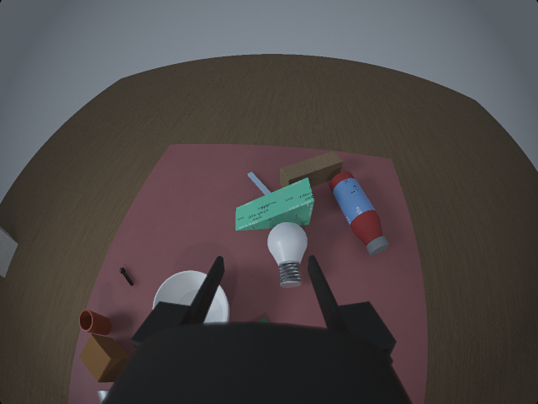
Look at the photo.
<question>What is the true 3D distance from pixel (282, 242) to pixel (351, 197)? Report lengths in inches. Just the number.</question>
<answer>4.8</answer>
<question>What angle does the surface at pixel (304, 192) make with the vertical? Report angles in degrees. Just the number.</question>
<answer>63</answer>
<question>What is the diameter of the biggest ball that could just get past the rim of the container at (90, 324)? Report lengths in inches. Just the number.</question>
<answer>1.1</answer>
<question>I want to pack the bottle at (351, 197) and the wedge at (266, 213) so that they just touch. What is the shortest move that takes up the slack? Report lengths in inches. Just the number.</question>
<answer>1.8</answer>
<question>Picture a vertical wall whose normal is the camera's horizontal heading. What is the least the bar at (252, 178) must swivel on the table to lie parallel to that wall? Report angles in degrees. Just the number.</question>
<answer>56</answer>
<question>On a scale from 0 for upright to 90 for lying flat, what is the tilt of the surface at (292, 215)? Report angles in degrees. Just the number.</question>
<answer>0</answer>
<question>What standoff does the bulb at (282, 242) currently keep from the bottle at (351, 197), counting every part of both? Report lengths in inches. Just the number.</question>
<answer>2.7</answer>
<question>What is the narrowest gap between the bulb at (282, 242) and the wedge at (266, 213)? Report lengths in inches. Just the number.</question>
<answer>0.5</answer>
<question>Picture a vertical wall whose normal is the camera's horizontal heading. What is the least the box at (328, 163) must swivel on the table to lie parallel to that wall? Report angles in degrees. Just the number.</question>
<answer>24</answer>
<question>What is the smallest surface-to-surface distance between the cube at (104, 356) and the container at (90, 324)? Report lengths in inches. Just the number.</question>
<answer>0.3</answer>
